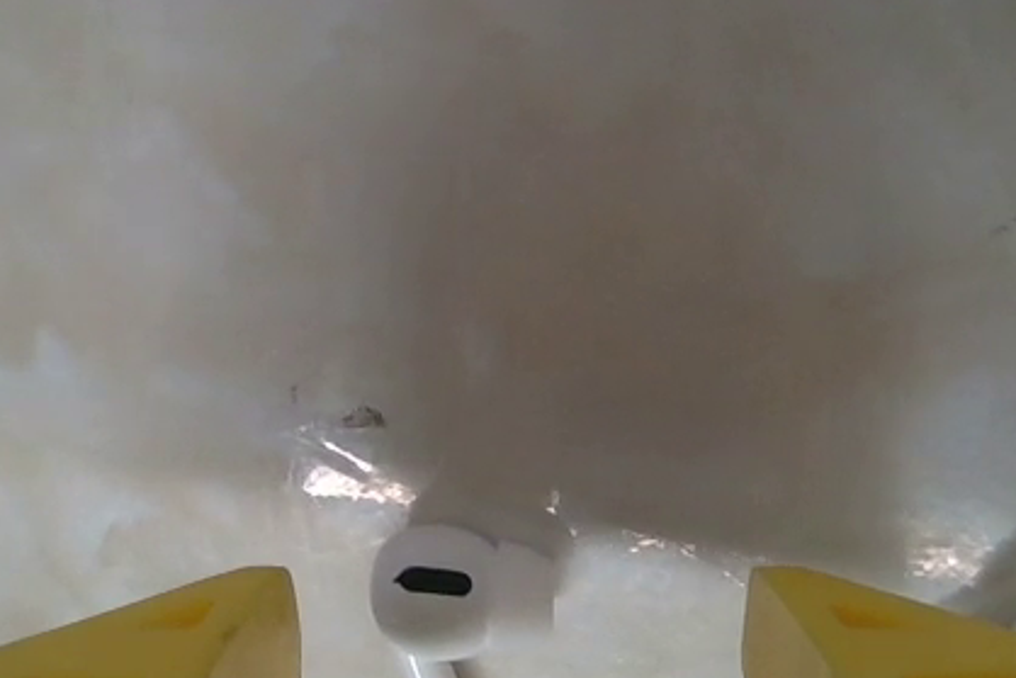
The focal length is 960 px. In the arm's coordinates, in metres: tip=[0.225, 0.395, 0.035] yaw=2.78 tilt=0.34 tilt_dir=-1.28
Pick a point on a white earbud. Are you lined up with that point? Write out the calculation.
White earbud: at (448, 599)
Going straight down, the gripper lands at: (562, 503)
Offset right in the picture ~ -0.011 m
Offset up in the picture ~ -0.007 m
Picture right, in the arm's axes = (cos(yaw), sin(yaw)) = (cos(2.78), sin(2.78)) = (-0.935, 0.354)
Picture up, in the arm's axes = (-sin(yaw), cos(yaw)) = (-0.354, -0.935)
Move = offset right * picture right + offset up * picture up = -0.011 * (-0.935, 0.354) + (-0.007) * (-0.354, -0.935) = (0.013, 0.003) m
Target = tip + move = (0.225, 0.395) + (0.013, 0.003) = (0.238, 0.398) m
Length of the move = sqrt(0.013**2 + 0.003**2) = 0.013 m
Lined up (within 0.02 m)? 0.013 < 0.02, so yes
